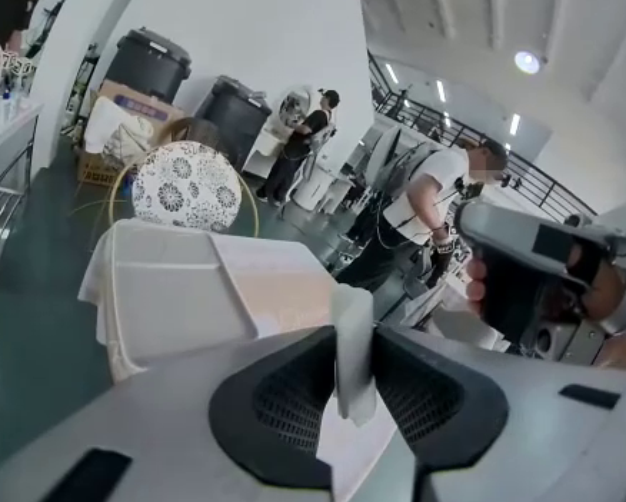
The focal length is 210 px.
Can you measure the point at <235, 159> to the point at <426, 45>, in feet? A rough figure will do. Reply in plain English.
I'd say 21 feet.
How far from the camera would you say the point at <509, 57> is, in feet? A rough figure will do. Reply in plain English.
The point at <509, 57> sits about 9 feet away.
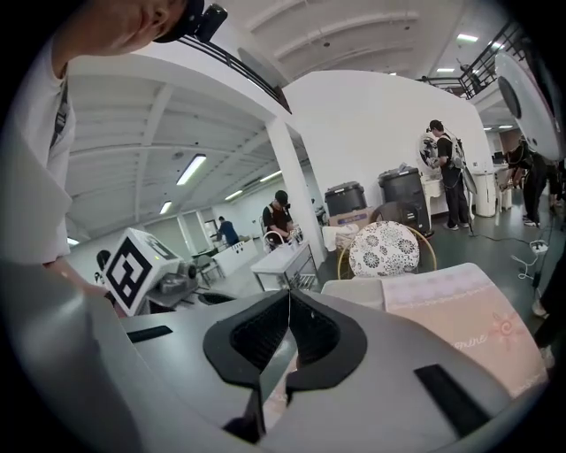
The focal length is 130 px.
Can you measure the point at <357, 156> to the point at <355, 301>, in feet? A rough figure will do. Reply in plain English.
I'd say 8 feet.
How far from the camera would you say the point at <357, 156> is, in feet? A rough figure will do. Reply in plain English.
The point at <357, 156> sits about 7 feet away.
